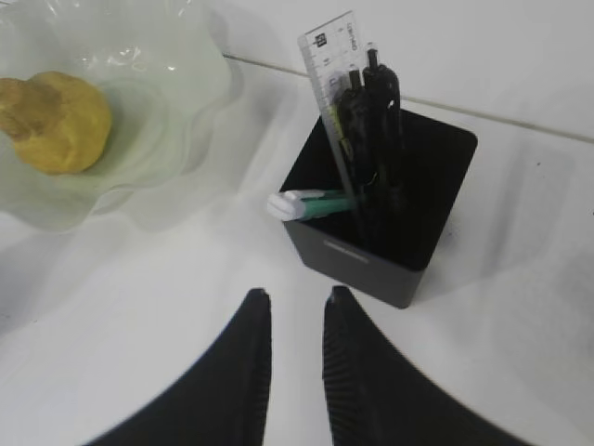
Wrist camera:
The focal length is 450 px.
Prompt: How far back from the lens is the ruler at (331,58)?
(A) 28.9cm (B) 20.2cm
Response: B

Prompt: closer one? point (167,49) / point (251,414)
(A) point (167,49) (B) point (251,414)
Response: B

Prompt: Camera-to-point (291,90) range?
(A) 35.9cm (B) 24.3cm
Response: A

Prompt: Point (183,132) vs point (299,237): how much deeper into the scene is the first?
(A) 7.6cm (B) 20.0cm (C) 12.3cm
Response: C

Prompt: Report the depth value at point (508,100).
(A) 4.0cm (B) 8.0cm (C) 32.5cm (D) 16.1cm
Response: C

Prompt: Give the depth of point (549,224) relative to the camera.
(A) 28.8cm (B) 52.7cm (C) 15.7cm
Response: A

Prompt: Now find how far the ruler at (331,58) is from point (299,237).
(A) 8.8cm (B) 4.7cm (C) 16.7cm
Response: A

